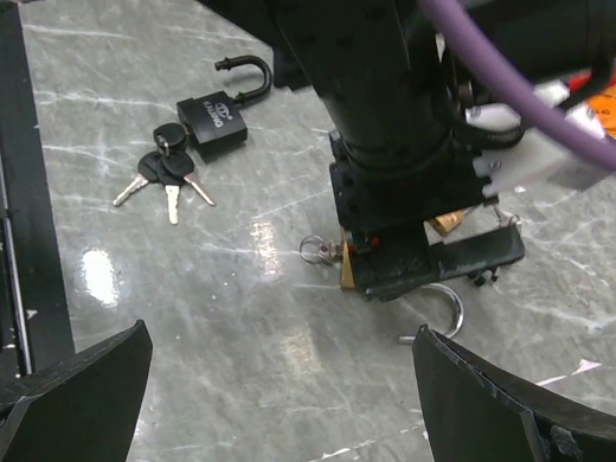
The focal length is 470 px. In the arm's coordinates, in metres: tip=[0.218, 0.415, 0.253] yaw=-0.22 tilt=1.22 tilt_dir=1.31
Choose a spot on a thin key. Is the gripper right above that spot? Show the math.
Thin key: at (147, 177)
Going straight down, the gripper lands at: (267, 406)
Error right in the image: about -0.112 m
Error up in the image: about 0.198 m
Image right, in the arm's axes = (cos(yaw), sin(yaw)) = (cos(-0.22), sin(-0.22)) = (0.976, -0.218)
Image up, in the arm's axes = (-sin(yaw), cos(yaw)) = (0.218, 0.976)
Move = error right * image right + error up * image up = -0.112 * (0.976, -0.218) + 0.198 * (0.218, 0.976) = (-0.066, 0.218) m
New position = tip + move = (0.218, 0.415) + (-0.066, 0.218) = (0.152, 0.633) m
Length of the move = sqrt((-0.066)^2 + 0.218^2) = 0.228 m
Lined up (within 0.02 m)? 0.228 >= 0.02, so no
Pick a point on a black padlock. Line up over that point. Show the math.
Black padlock: at (212, 121)
Going straight down, the gripper lands at: (267, 406)
Error right in the image: about -0.055 m
Error up in the image: about 0.244 m
Image right, in the arm's axes = (cos(yaw), sin(yaw)) = (cos(-0.22), sin(-0.22)) = (0.976, -0.218)
Image up, in the arm's axes = (-sin(yaw), cos(yaw)) = (0.218, 0.976)
Move = error right * image right + error up * image up = -0.055 * (0.976, -0.218) + 0.244 * (0.218, 0.976) = (0.000, 0.250) m
New position = tip + move = (0.218, 0.415) + (0.000, 0.250) = (0.218, 0.665) m
Length of the move = sqrt(0.000^2 + 0.250^2) = 0.250 m
Lined up before the move (within 0.02 m)? 0.250 >= 0.02, so no
